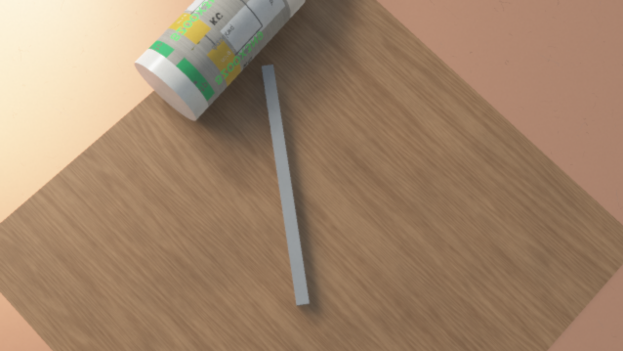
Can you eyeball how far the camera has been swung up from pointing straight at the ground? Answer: 16 deg.
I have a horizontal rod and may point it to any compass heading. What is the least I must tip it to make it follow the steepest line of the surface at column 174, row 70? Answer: 14 deg.
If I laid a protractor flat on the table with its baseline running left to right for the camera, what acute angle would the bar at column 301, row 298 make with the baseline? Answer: 81 deg.
